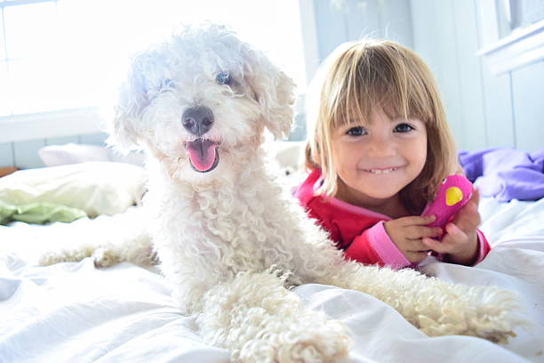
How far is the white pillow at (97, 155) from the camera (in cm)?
115.3
